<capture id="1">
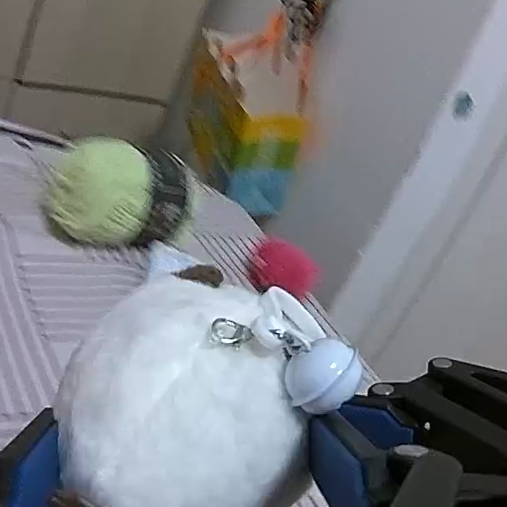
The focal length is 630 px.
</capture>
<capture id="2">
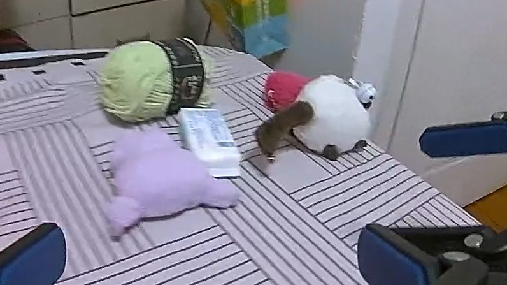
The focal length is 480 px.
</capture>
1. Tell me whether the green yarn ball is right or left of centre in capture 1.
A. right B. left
B
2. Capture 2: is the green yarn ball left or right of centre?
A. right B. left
B
